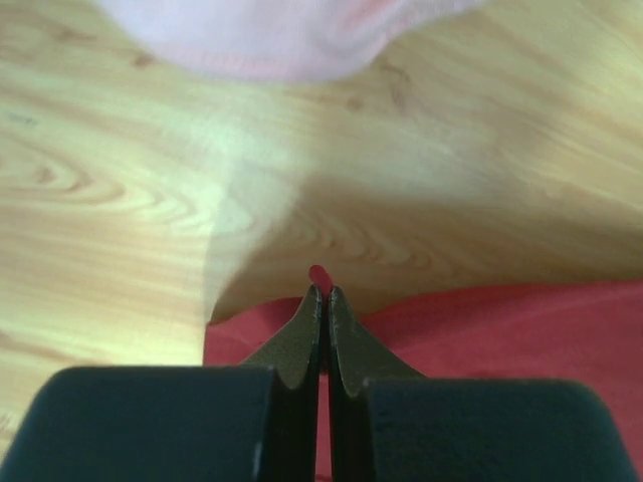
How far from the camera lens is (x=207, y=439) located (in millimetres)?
30

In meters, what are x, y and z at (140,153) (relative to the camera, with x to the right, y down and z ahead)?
(-0.091, -0.044, 0.189)

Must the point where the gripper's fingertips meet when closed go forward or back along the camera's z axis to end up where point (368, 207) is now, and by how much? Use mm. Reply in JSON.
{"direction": "forward", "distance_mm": 57}

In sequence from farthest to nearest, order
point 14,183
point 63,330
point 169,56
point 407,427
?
point 63,330, point 14,183, point 169,56, point 407,427

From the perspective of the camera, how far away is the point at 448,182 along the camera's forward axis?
20.2 cm

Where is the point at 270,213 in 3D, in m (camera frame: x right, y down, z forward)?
(-0.030, -0.016, 0.206)

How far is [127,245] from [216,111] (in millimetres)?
89

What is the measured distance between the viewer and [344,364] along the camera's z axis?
78mm

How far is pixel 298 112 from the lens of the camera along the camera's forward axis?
0.602ft

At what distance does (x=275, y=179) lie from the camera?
198 mm

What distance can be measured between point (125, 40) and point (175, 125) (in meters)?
0.04

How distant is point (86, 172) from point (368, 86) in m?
0.14

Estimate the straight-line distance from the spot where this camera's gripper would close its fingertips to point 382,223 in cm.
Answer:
7.6

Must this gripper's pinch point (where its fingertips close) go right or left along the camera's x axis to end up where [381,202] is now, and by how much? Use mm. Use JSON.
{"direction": "right", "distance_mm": 29}

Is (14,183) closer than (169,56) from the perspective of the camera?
No

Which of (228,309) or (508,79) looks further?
(228,309)

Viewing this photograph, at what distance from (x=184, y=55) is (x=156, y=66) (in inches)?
0.55

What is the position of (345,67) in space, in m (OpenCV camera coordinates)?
(0.008, -0.079, 0.175)

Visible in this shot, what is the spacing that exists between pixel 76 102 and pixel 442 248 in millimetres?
196

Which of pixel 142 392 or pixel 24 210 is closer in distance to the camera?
pixel 142 392

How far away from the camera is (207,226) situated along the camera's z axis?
0.21 m

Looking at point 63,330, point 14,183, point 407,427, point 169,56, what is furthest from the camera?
point 63,330

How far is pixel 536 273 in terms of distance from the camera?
0.753 feet

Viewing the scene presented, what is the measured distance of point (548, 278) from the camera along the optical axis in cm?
23.1

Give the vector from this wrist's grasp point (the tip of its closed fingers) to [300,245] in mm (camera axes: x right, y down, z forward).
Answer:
(-14, -20, 66)

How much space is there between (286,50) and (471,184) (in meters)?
0.11

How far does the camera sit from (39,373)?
24.9 cm
